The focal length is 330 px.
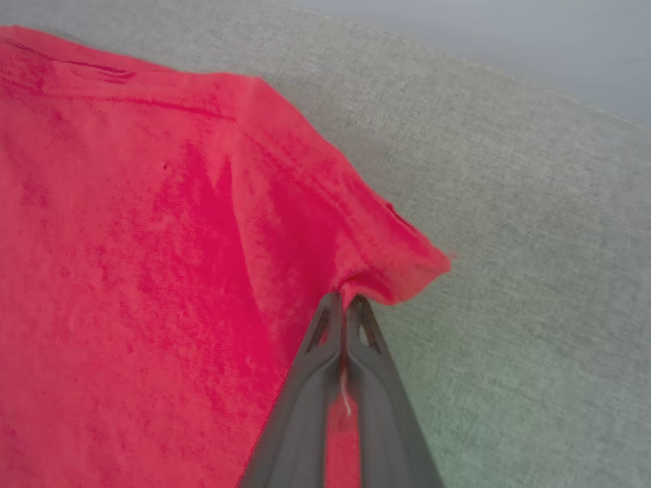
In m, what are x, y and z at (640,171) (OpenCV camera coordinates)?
(0.145, -0.034, 0.143)

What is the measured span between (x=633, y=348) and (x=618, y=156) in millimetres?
85

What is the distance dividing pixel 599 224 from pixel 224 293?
0.17 meters

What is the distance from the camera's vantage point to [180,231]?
0.518 ft

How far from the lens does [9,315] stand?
153 mm

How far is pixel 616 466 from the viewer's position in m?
0.12

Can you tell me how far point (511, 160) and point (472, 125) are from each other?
2.4cm

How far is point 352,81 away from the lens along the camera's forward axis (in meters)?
0.17

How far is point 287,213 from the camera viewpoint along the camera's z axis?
0.475 ft

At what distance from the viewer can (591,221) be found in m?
0.14

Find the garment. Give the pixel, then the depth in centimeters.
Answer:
[112, 257], 15.7 centimeters

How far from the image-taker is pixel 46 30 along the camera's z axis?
7.57 inches

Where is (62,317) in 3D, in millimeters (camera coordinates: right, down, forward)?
(-117, 33, 151)

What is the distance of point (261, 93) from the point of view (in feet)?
0.52

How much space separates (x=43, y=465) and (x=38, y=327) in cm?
5.7
